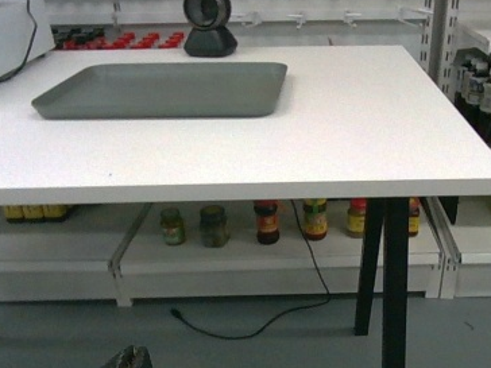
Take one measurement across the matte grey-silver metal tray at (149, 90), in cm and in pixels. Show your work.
Actual size ≈ 35.5 cm
Edges: (45, 92), (281, 88)
Size in pixels = √((281 − 45)² + (92 − 88)²) = 236 px
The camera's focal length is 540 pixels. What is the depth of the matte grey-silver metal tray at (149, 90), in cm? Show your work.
Depth = focal length × actual size ÷ size in pixels = 540 × 35.5 ÷ 236 = 81.2 cm
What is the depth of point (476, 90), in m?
1.488
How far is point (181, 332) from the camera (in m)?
1.499
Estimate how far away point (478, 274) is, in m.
1.575
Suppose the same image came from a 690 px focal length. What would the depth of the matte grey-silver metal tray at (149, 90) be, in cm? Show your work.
Depth = focal length × actual size ÷ size in pixels = 690 × 35.5 ÷ 236 = 103.8 cm
